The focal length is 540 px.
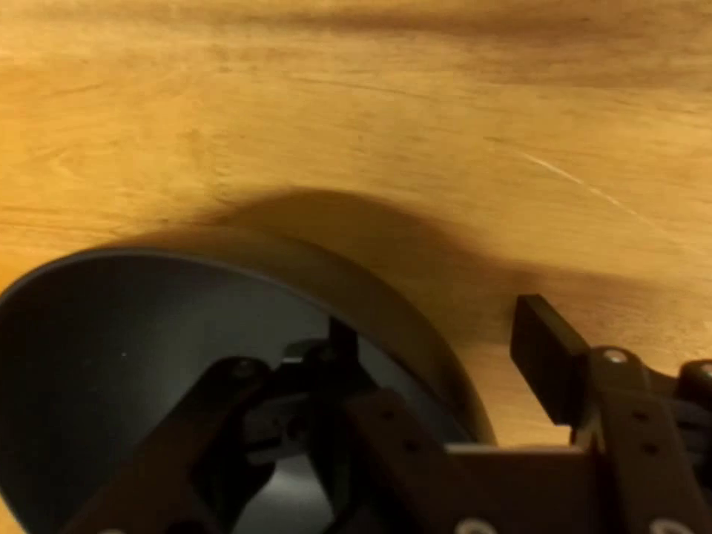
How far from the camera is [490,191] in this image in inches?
6.59

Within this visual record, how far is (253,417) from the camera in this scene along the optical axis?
108mm

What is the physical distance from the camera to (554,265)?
0.564ft

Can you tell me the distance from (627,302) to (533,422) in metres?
0.056

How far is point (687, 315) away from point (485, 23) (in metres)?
0.105

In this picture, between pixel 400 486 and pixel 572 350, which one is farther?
pixel 572 350

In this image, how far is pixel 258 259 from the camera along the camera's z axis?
0.125m

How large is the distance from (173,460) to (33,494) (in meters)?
0.143

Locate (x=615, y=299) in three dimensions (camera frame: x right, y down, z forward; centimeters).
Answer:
(8.0, 1.0, 17.2)

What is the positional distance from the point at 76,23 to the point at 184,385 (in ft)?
0.451

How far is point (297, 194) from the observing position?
0.605 ft

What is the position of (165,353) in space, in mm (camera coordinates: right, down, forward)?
(-73, 33, 207)

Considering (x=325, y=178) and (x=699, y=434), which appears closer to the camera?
(x=699, y=434)

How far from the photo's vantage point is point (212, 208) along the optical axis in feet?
0.639

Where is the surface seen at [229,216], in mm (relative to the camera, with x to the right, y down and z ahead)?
(-46, -18, 195)

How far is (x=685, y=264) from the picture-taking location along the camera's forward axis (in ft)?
0.531

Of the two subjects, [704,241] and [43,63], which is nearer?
[704,241]

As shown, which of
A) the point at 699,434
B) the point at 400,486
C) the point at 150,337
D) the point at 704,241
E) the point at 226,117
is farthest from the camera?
the point at 150,337

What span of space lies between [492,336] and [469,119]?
7.4 cm

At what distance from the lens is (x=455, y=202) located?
171 millimetres

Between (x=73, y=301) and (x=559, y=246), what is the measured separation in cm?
15.3

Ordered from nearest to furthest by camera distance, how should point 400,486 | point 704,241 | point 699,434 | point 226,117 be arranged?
point 400,486 → point 699,434 → point 704,241 → point 226,117

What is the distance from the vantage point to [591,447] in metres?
0.102
